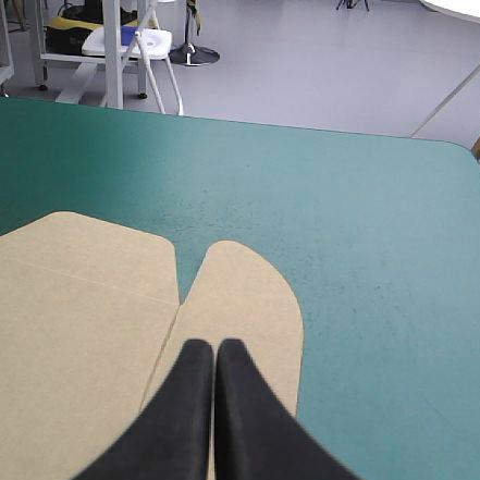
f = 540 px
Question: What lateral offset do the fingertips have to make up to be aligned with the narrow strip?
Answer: 2.7 cm to the right

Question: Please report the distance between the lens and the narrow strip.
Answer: 45.4 cm

